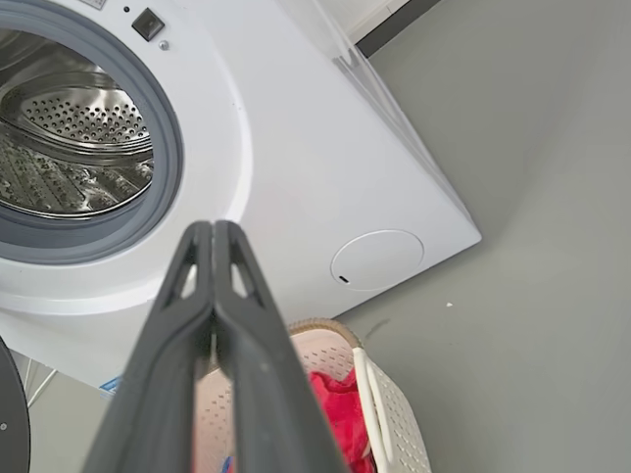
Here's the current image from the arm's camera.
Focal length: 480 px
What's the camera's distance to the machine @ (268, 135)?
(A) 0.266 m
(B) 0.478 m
B
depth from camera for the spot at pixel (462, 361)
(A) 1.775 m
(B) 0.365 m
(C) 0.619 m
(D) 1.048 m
C
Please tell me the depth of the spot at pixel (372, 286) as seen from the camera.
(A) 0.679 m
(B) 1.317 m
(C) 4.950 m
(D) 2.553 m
A
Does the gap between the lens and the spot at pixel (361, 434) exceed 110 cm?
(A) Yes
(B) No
B
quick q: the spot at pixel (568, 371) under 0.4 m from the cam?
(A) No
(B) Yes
A
